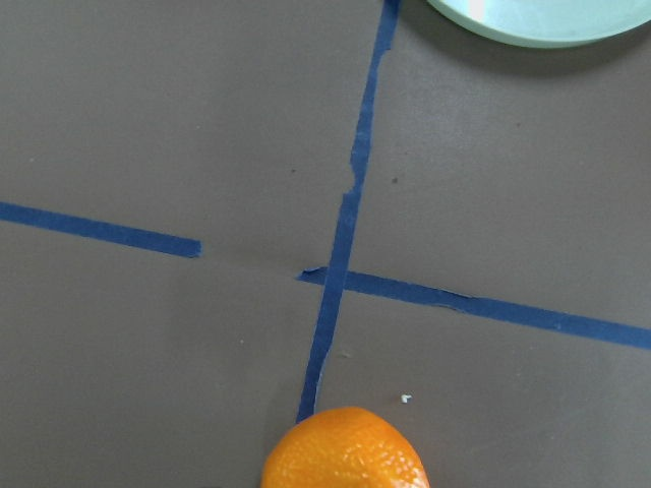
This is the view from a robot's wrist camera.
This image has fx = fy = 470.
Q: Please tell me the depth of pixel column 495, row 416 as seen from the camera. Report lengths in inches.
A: 9.0 inches or so.
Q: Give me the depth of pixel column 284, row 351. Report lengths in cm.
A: 23.7 centimeters from the camera.
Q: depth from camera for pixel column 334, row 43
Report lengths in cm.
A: Roughly 26.7 centimeters from the viewpoint.
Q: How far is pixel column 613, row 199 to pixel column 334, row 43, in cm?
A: Close to 17.4 centimeters.
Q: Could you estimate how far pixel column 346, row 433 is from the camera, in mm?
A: Looks like 187 millimeters.
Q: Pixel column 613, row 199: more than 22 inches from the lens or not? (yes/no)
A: No
